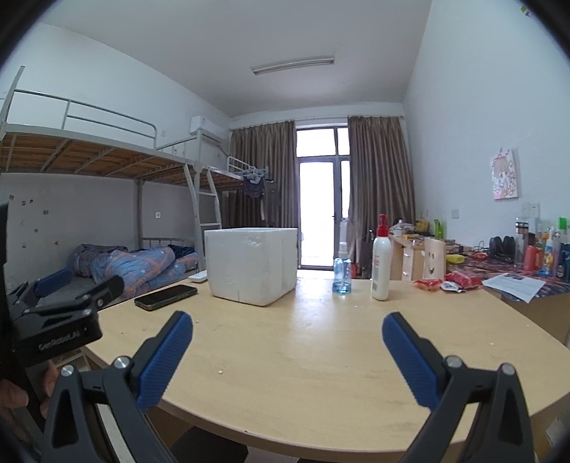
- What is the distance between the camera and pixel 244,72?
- 282.5 cm
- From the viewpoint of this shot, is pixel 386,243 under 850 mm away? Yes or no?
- yes
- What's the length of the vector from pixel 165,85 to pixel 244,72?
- 121.2 cm
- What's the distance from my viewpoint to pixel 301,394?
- 20.0 cm
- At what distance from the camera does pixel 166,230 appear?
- 292.4 cm
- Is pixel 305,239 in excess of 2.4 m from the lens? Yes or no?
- yes
